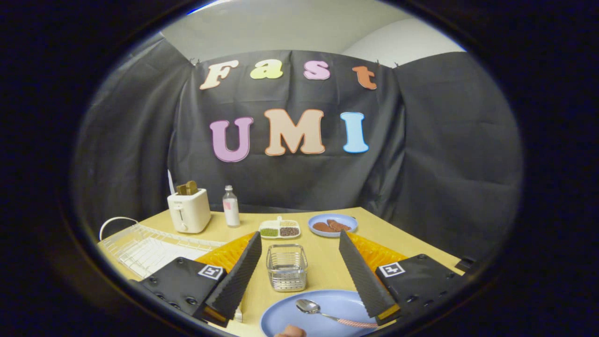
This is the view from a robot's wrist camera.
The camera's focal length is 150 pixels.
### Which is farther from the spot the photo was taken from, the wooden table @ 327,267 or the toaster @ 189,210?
The toaster.

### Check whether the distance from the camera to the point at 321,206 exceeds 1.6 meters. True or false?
False.

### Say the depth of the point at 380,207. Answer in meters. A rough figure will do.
~0.99 meters.

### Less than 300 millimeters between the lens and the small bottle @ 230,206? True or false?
False.

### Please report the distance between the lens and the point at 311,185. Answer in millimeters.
~1002 millimeters.

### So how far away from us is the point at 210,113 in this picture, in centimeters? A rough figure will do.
~82 centimeters.

